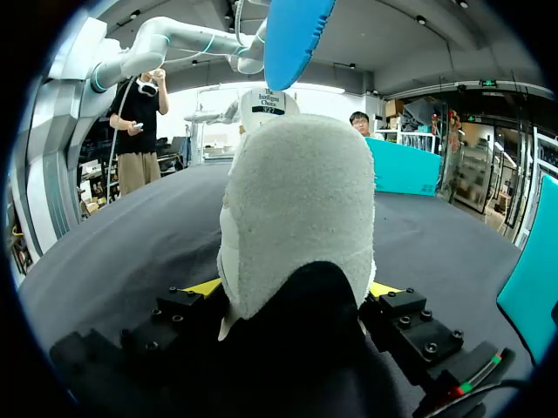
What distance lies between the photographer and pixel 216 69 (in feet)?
11.393

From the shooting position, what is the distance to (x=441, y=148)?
2097 millimetres

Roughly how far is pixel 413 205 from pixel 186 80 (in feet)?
19.021

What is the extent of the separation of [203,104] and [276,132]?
7.157 ft

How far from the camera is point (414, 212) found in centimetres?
32.4

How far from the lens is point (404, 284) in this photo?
0.454 feet

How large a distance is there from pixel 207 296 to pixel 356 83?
5704 mm

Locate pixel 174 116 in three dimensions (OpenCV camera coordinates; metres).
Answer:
(-3.250, -2.707, 3.747)

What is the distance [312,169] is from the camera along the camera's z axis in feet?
0.197

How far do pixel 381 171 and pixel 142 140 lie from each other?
1451 millimetres

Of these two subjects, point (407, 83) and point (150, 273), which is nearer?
point (150, 273)

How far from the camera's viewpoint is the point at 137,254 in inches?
5.87

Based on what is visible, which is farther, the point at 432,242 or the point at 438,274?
the point at 432,242

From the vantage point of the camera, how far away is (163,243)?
17.8cm

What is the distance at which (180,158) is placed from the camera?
2060 mm

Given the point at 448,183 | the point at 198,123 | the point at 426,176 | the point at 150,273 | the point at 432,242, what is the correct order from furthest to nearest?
the point at 448,183 > the point at 198,123 > the point at 426,176 > the point at 432,242 > the point at 150,273

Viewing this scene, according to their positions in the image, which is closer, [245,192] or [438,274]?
[245,192]

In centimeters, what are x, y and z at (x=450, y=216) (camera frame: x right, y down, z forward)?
(37.3, 0.5, 31.5)

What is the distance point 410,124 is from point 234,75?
4.408 m

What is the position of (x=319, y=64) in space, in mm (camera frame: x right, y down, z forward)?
(727, -4084, 3698)

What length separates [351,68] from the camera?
3710mm

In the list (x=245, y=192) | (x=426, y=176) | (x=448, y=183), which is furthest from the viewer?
(x=448, y=183)

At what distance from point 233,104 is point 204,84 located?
3850 mm
